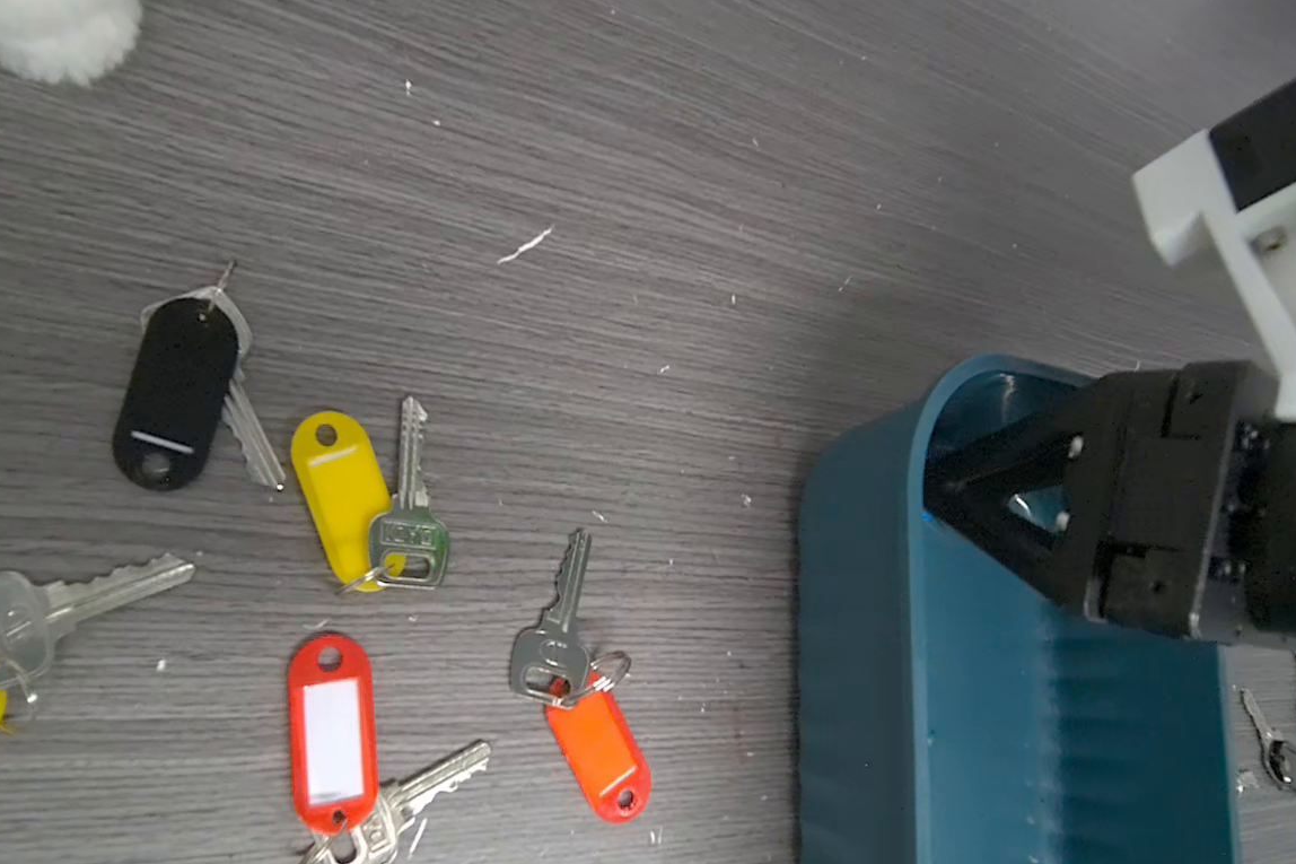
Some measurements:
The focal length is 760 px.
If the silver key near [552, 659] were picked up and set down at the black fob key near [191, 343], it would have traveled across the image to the left.
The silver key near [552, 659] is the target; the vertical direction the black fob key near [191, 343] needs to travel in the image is down.
